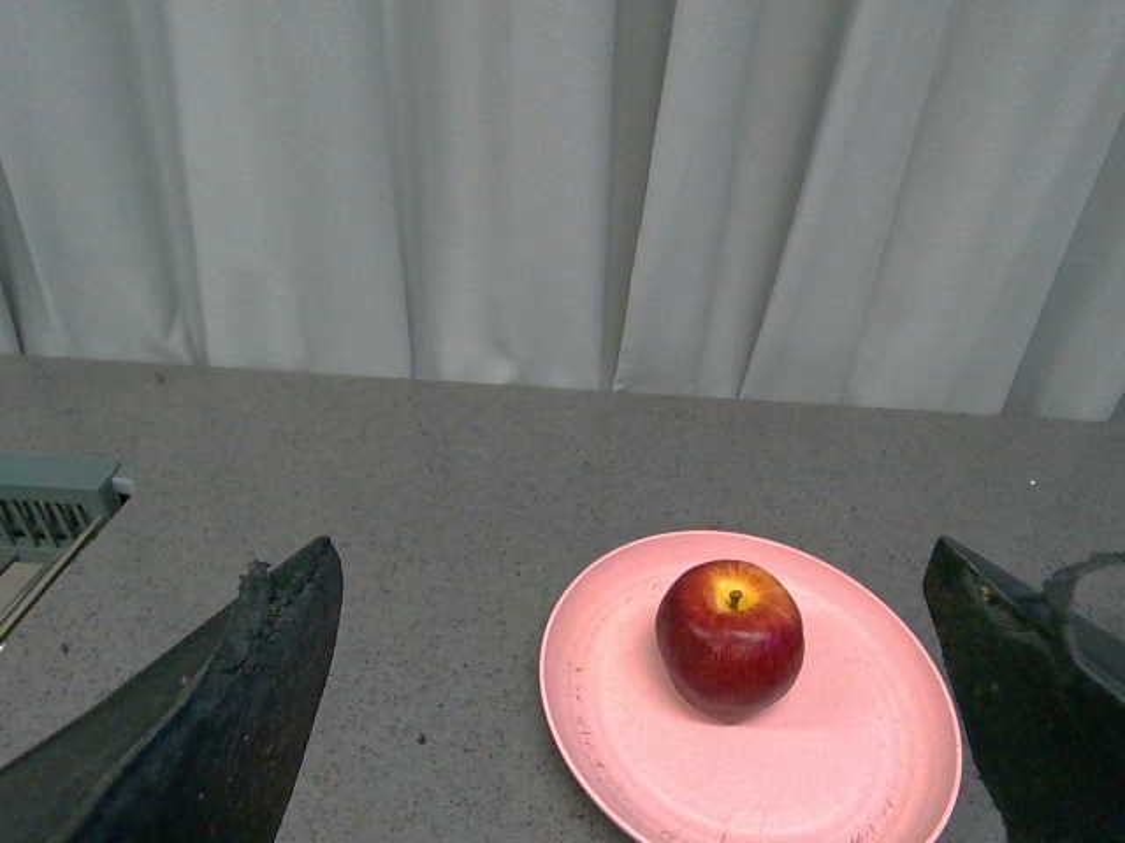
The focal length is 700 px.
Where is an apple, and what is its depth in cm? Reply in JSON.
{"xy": [728, 622], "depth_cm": 35.7}
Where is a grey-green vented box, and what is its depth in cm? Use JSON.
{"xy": [57, 496], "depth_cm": 53.9}
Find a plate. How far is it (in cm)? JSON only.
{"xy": [849, 759], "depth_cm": 37.2}
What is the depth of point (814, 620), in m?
0.448
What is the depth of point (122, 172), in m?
0.604
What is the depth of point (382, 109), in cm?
56.5
